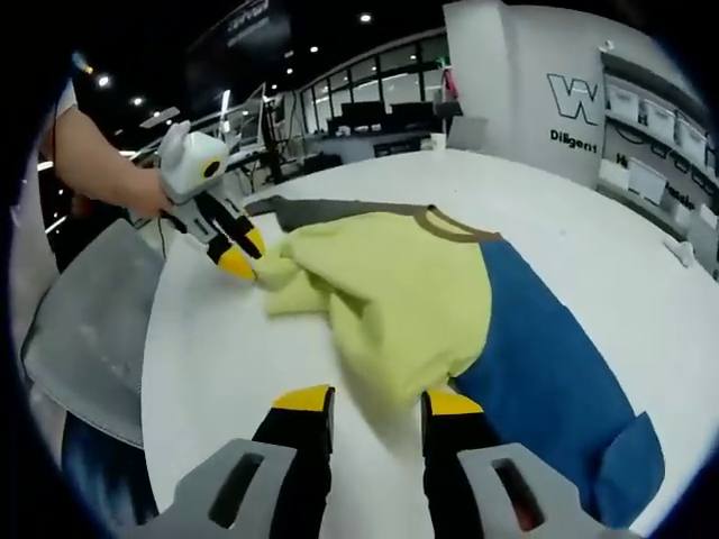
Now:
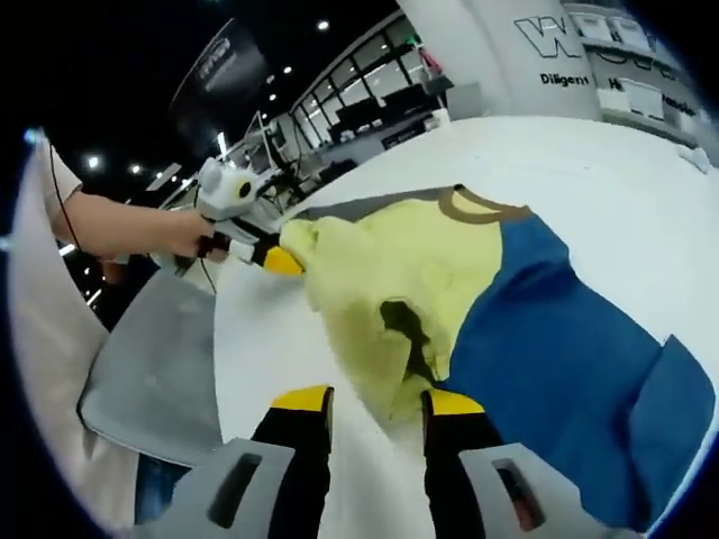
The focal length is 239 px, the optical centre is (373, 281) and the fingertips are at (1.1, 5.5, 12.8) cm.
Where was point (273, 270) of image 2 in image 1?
[227, 269]
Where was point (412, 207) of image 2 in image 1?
[385, 218]
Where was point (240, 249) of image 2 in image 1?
[196, 242]
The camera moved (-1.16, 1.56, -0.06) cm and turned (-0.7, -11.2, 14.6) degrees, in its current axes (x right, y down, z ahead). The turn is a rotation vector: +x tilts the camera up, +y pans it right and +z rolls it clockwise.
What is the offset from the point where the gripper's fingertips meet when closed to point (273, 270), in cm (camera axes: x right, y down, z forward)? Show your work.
Same point in image 1: (227, 269)
Lens distortion: too large to triangulate
Depth ≈ 27.4 cm
Right of the camera ≈ -12.2 cm
Down from the camera ≈ -1.4 cm
Offset = (right, down, depth) - fingertips = (-12.2, -1.4, 27.4) - (1.1, 5.5, 12.8) = (-13.3, -6.9, 14.6) cm
If I closed now, would that point be between the fingertips? no
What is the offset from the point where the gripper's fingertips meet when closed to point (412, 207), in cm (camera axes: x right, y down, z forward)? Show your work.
Same point in image 1: (385, 218)
Lens distortion: small
Without the rotation = (385, 218) rotated by (0.7, 11.2, -14.6) degrees = (415, 206)
Shift in x = 415 - 412 = 3 px, too small to triangulate
Depth ≈ 33.3 cm
Right of the camera ≈ 5.8 cm
Down from the camera ≈ -10.8 cm
Offset = (right, down, depth) - fingertips = (5.8, -10.8, 33.3) - (1.1, 5.5, 12.8) = (4.7, -16.3, 20.5) cm
If I closed now, would that point be between the fingertips? no
